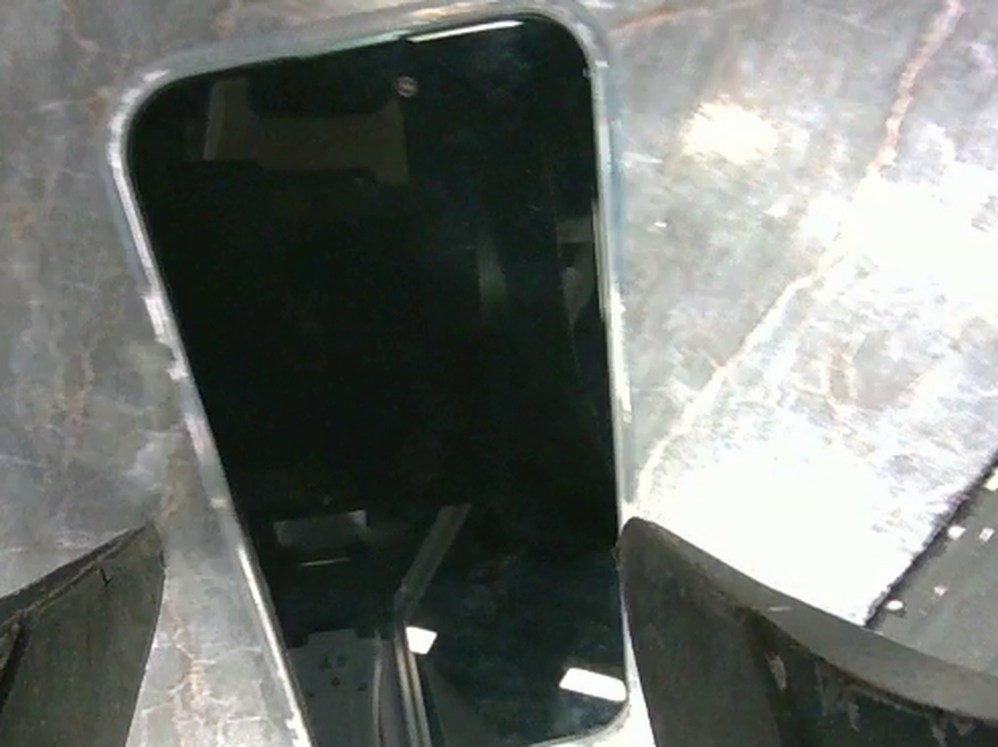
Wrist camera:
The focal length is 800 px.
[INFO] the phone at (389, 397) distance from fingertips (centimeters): 3.0
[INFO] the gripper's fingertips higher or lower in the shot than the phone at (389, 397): lower
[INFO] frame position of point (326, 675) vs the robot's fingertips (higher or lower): lower
